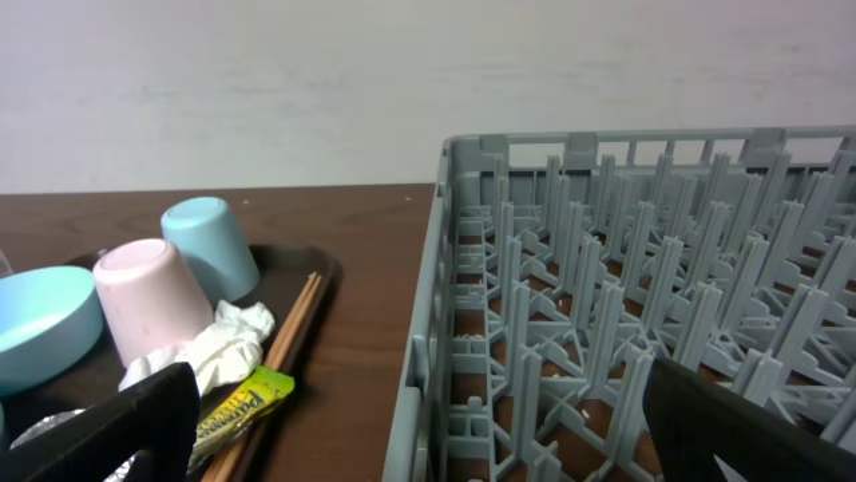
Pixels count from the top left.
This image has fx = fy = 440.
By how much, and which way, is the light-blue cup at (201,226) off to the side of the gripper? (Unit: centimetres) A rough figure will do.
Left by 19 cm.
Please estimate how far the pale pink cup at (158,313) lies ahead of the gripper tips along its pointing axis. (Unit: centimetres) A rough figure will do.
19 cm.
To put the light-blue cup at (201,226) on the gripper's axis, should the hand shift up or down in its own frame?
Down.
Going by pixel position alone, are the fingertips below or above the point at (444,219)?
Below.
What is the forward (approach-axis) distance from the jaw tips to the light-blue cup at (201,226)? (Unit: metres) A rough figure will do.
0.26 m.
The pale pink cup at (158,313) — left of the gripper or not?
Yes.
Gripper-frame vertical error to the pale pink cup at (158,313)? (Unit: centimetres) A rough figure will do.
Down by 11 cm.
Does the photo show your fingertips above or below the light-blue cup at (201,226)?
Below.
